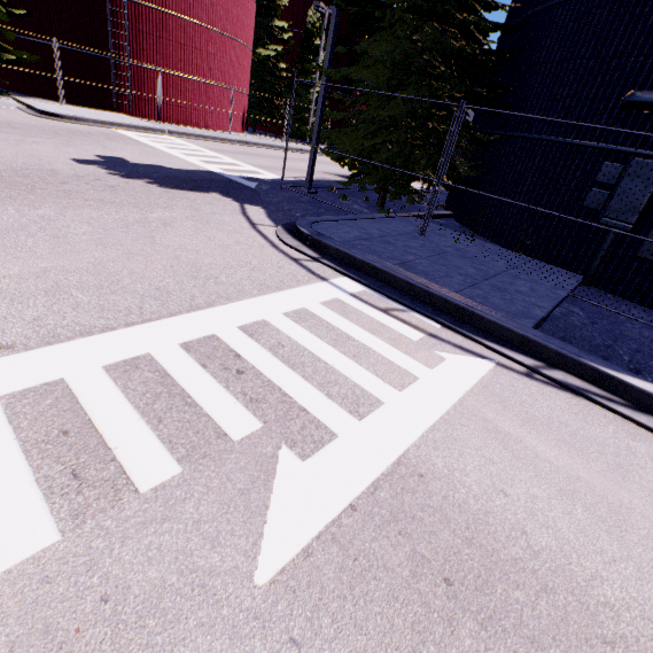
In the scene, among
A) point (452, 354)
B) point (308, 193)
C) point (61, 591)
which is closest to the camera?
point (61, 591)

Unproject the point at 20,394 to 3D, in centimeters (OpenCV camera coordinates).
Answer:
(-234, 51, 290)

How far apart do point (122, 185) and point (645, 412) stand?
1074 centimetres

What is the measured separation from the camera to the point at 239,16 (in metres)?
25.6

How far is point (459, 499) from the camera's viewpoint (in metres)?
2.79

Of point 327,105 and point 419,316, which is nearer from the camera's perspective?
point 419,316

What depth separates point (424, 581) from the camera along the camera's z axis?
223cm

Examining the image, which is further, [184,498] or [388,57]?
[388,57]

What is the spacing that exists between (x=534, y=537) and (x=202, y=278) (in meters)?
4.73

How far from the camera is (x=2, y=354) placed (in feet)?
10.6

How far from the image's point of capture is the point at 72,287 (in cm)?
440

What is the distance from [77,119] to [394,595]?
21.8m

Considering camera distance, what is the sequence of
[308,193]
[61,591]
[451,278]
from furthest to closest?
1. [308,193]
2. [451,278]
3. [61,591]

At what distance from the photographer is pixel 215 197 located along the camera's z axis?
31.4ft

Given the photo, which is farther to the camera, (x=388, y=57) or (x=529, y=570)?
(x=388, y=57)

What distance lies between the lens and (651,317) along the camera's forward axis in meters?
7.41

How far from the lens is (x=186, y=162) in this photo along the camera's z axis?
1345cm

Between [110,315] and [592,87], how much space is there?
10.9 metres

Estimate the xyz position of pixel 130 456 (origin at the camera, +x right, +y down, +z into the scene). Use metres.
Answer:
(-1.35, 0.89, 2.61)

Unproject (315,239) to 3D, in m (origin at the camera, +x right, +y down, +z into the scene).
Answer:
(-0.21, -1.74, 7.23)

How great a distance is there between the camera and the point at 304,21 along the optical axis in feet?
110

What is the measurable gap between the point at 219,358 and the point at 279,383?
0.68m

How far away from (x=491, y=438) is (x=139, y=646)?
9.78ft
